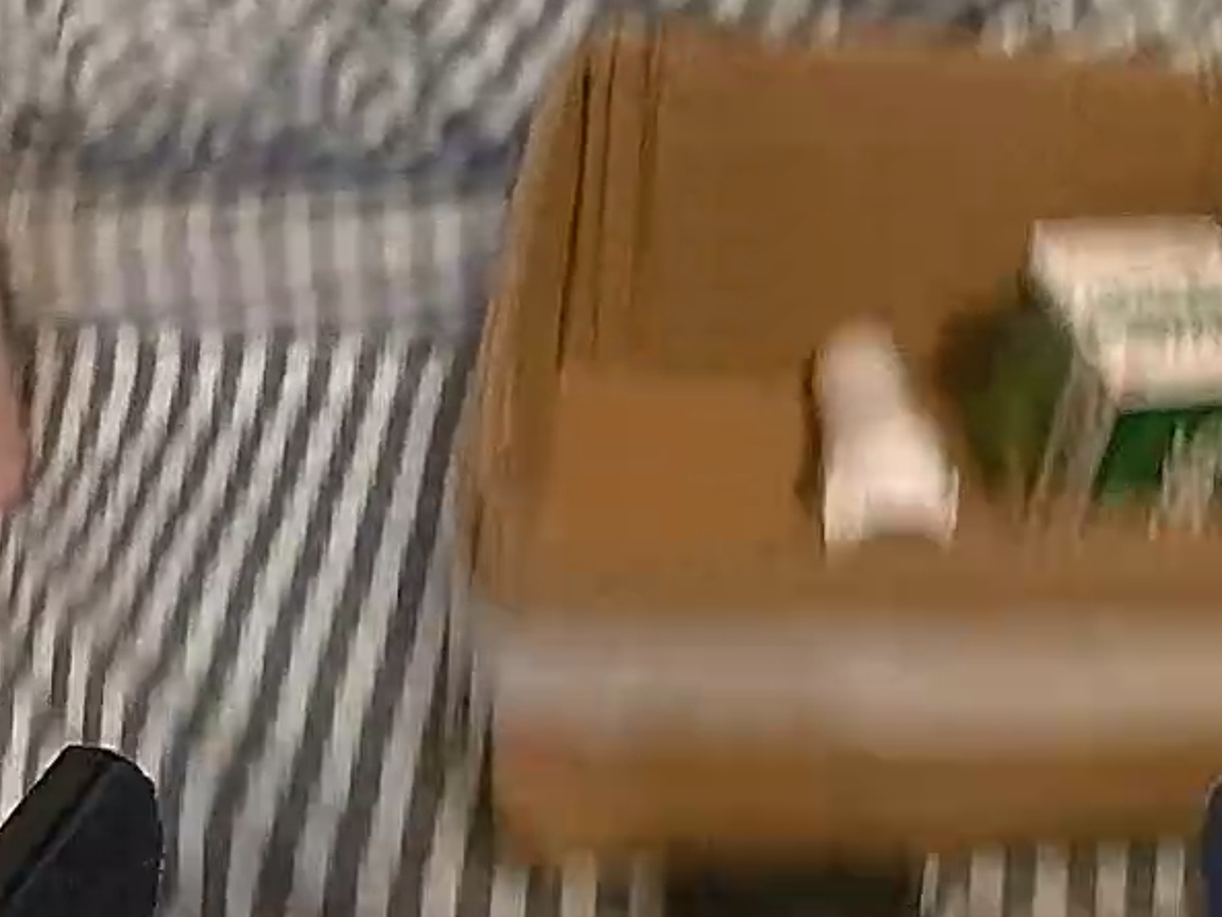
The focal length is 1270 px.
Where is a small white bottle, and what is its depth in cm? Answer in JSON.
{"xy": [878, 435], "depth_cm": 42.5}
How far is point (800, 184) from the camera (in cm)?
43.4
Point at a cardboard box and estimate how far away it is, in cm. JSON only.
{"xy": [1019, 621], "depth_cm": 25.2}
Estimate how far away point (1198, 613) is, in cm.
25.5
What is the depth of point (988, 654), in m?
0.258
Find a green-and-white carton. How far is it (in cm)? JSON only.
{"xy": [1163, 374], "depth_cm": 37.4}
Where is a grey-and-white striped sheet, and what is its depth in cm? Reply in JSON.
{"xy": [235, 559], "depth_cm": 42.1}
